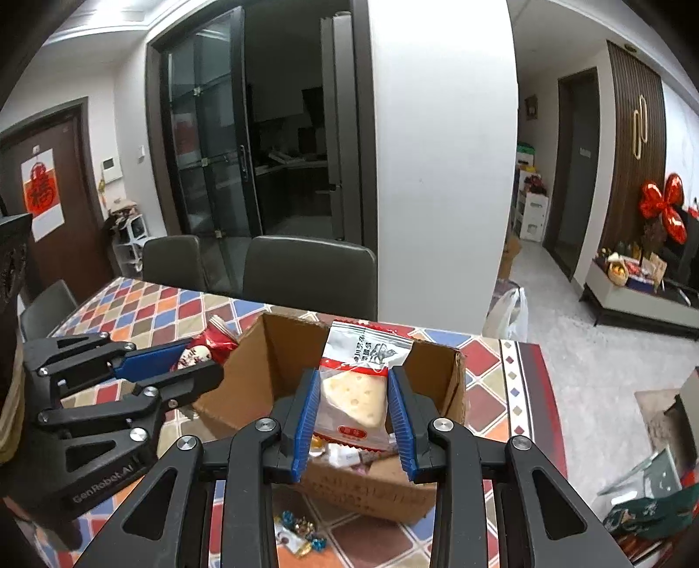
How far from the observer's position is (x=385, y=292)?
1391mm

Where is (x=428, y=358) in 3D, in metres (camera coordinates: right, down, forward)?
(0.077, 0.058, 0.263)

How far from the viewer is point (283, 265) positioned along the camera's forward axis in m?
0.643

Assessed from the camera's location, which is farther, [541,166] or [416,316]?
[541,166]

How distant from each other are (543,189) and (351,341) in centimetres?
351.7

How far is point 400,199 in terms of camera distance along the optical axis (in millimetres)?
1096

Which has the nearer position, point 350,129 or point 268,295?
point 268,295

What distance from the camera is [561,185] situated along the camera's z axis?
6.991 ft

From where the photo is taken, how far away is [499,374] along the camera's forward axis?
1.281ft

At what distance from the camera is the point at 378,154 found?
1.009m

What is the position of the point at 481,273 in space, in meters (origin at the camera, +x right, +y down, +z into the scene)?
(0.609, -0.133, 1.176)

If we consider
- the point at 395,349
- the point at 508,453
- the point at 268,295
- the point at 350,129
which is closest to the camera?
the point at 508,453

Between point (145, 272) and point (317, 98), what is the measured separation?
2989 mm

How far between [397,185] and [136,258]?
1.930 meters

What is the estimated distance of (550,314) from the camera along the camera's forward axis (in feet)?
5.220

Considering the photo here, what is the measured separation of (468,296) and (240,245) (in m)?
1.415

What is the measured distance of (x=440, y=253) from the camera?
3.883 ft
